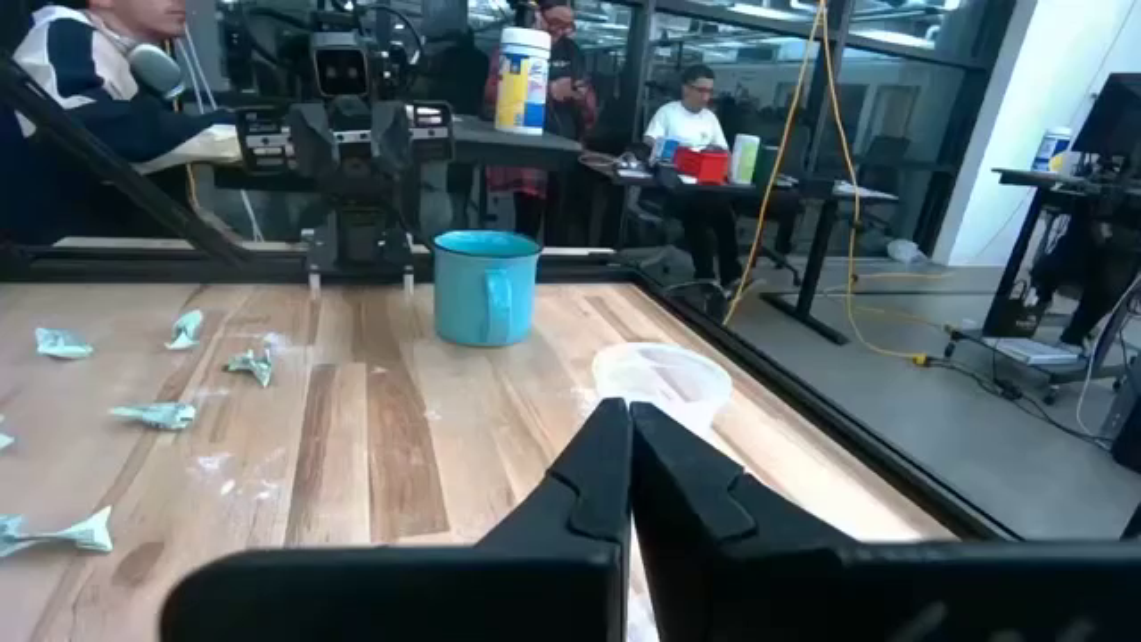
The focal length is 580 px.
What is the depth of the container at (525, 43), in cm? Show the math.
Physical size ≈ 10.8 cm
Edge pixels: (499, 79), (547, 83)
Size in pixels = √((547 - 499)² + (83 - 79)²) = 48 px
Distance from the camera = focal length · physical size / size in pixels = 580 · 10.8 / 48 = 130.5 cm
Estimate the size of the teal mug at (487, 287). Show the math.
Physical size ≈ 12.3 cm
Edge pixels: (487, 230), (487, 345)
Size in pixels = 345 - 230 = 115 px
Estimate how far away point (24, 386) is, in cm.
42.0
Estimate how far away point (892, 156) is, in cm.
411.9
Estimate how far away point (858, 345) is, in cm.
292.8
